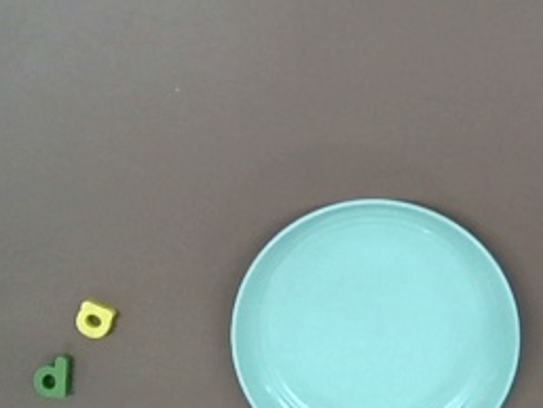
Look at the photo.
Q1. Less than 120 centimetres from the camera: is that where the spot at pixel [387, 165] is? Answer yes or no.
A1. Yes.

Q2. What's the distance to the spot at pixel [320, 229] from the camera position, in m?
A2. 0.568 metres or so.

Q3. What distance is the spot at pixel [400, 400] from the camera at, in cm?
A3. Roughly 58.8 centimetres.

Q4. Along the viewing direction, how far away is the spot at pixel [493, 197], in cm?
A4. About 55.4 centimetres from the camera.

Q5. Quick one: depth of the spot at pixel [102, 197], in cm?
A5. Around 60.3 centimetres.

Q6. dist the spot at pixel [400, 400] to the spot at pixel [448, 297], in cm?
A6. Approximately 8.6 centimetres.

